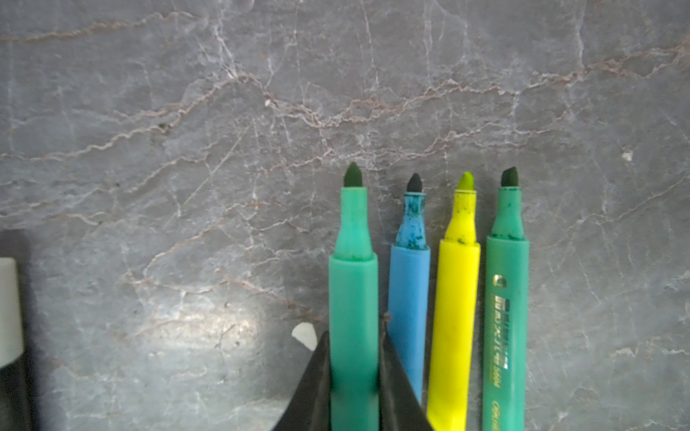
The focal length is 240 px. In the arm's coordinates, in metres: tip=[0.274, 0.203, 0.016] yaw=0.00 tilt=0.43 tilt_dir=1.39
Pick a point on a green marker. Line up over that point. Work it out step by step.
Green marker: pixel (353, 264)
Going straight down, the gripper lands at: (351, 346)
Gap right in the image ≈ -0.002 m
Gap up in the image ≈ 0.036 m
Image right, in the arm's axes = (cos(yaw), sin(yaw)) = (cos(0.00), sin(0.00)) = (1.000, 0.000)
Image up, in the arm's axes = (-sin(yaw), cos(yaw)) = (0.000, 1.000)
Move = gap right × image right + gap up × image up = -0.002 × (1.000, 0.000) + 0.036 × (0.000, 1.000) = (-0.002, 0.036) m
New position = tip + move = (0.274, 0.203) + (-0.002, 0.036) = (0.272, 0.239) m
Distance to move = √((-0.002)² + 0.036²) = 0.036 m
Lined up already (within 0.02 m)? 0.036 ≥ 0.02, so no
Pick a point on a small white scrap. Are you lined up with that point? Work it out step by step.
Small white scrap: pixel (303, 333)
Going straight down, the gripper lands at: (351, 346)
Gap right in the image ≈ -0.019 m
Gap up in the image ≈ 0.002 m
Image right, in the arm's axes = (cos(yaw), sin(yaw)) = (cos(0.00), sin(0.00)) = (1.000, 0.000)
Image up, in the arm's axes = (-sin(yaw), cos(yaw)) = (0.000, 1.000)
Move = gap right × image right + gap up × image up = -0.019 × (1.000, 0.000) + 0.002 × (0.000, 1.000) = (-0.019, 0.002) m
New position = tip + move = (0.274, 0.203) + (-0.019, 0.002) = (0.255, 0.205) m
Distance to move = √((-0.019)² + 0.002²) = 0.019 m
Lined up (within 0.02 m)? 0.019 < 0.02, so yes
